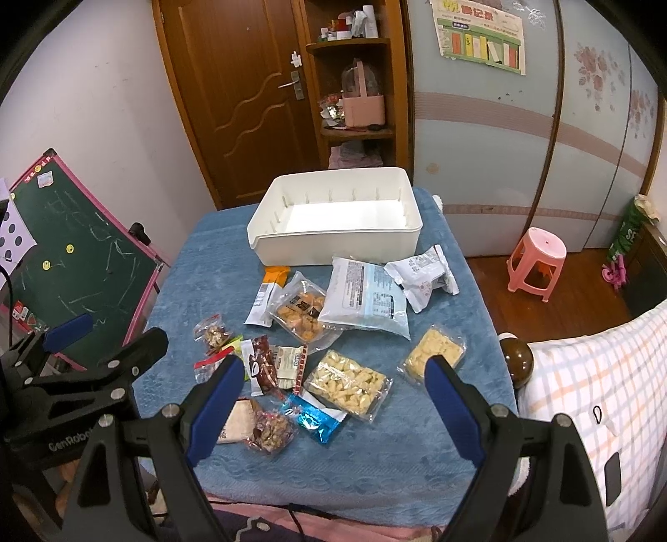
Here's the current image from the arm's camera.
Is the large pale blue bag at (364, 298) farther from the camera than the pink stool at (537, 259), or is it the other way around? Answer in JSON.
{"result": "pink stool"}
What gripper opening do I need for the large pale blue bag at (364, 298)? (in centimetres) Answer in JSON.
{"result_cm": 11.9}
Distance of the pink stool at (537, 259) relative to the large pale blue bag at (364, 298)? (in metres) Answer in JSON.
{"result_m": 1.125}
